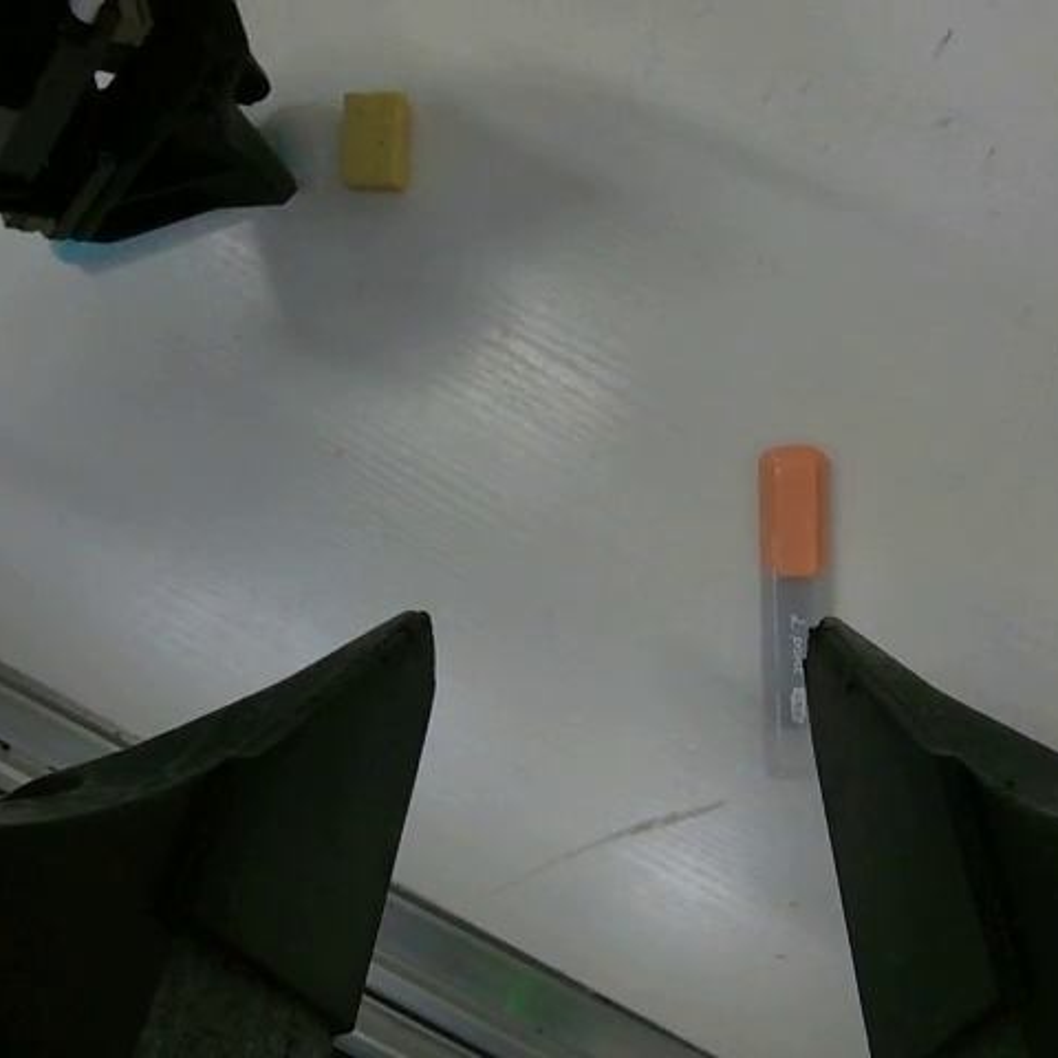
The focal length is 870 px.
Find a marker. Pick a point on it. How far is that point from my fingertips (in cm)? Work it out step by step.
Where the fingertips would meet: at (615, 634), depth ~ 14.9 cm
Marker: at (794, 472), depth ~ 29.9 cm
Forward = object depth - fingertip depth = 29.9 - 14.9 = 15.0 cm
Right of the fingertips ~ 5.6 cm
Down from the fingertips ~ -3.6 cm
Distance = sqrt(forward**2 + right**2 + down**2) = sqrt(15.0**2 + 5.6**2 + (-3.6)**2) = 16.4 cm
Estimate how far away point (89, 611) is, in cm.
33.6
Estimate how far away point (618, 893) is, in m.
0.32
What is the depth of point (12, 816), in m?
0.06
